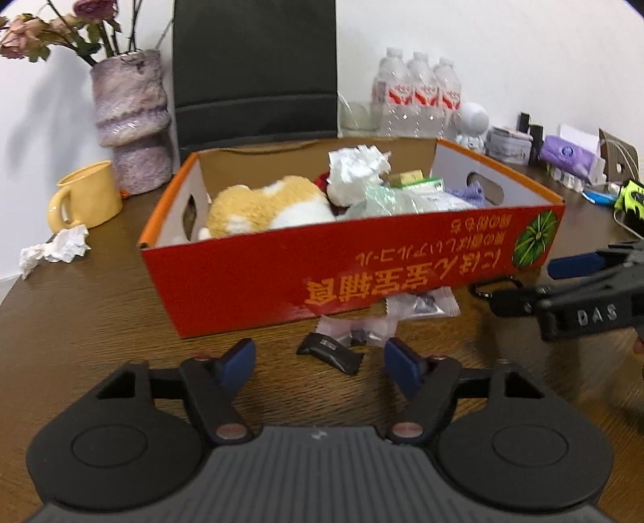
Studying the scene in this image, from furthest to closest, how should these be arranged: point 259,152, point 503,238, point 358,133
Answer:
point 358,133 > point 259,152 > point 503,238

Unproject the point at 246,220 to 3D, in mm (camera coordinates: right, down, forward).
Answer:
(-58, -38, 228)

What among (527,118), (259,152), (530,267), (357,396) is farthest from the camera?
(527,118)

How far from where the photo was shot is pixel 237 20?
319mm

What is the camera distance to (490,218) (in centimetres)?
17.9

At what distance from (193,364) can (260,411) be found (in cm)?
6.5

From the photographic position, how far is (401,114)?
0.520 m

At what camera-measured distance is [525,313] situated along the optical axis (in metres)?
0.146

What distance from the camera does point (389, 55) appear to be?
46.7cm

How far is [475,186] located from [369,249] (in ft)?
0.658

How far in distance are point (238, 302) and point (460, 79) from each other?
700 mm

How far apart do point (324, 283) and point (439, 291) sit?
3.43 inches

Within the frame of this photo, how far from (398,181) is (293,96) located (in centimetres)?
24.2

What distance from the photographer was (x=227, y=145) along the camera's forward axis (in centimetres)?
42.1

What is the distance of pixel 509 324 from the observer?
0.606 feet

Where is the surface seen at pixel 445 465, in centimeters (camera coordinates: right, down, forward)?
(2.4, 3.9, 4.6)

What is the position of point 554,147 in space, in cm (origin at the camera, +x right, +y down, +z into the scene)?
(53.1, -27.6, 48.8)

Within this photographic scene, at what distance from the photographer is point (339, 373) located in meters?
0.161

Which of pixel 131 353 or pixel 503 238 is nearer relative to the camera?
pixel 131 353

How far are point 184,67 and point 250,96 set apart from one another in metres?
0.116

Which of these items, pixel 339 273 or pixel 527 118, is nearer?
pixel 339 273

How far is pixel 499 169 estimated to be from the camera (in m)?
0.278

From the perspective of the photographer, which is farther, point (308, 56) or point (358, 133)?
point (358, 133)
